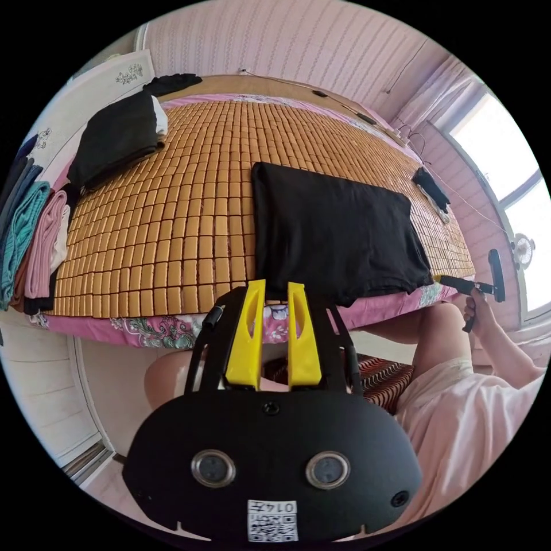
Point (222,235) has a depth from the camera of 29.7 centimetres.
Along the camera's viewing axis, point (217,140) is 37.5 centimetres out.
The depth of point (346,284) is 33.1 centimetres.
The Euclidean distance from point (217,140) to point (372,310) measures 67.0 centimetres.
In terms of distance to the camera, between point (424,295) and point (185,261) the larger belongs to point (424,295).
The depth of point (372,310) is 36.2 centimetres.
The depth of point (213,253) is 28.5 centimetres.
